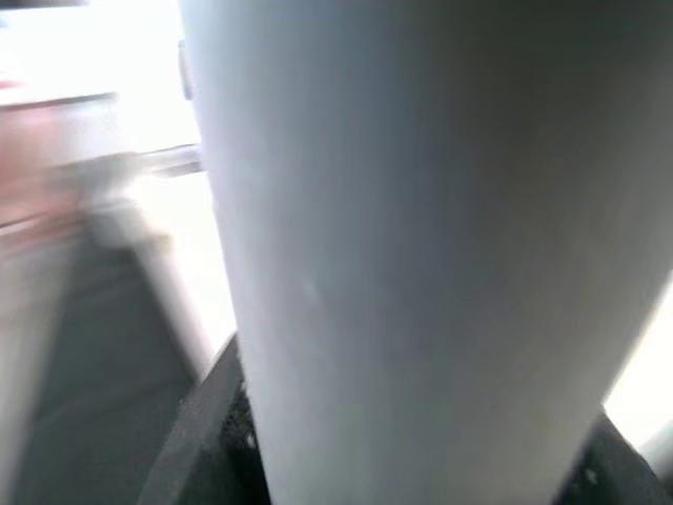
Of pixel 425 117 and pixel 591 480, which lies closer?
pixel 425 117

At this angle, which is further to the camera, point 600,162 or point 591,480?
point 591,480

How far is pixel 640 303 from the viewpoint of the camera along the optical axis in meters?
0.049

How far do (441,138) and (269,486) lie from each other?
61 mm

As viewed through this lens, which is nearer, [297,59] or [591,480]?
[297,59]

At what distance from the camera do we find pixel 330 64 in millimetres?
36

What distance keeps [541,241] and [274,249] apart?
0.027 meters

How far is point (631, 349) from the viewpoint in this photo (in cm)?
5.5

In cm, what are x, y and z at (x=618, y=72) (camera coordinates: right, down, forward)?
(2.4, -1.4, 3.6)

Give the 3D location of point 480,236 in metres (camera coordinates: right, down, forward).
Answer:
(0.014, -0.001, 0.041)

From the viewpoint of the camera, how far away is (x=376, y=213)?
41mm

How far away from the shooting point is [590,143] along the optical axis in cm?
3.8

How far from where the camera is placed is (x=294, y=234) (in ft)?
0.146

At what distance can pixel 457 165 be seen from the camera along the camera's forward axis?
0.126 ft

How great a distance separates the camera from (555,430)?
5.7 cm

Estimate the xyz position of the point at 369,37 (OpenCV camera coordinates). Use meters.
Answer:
(0.003, -0.017, 0.034)

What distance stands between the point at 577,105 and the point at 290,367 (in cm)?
4.3

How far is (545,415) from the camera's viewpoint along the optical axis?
0.054 meters
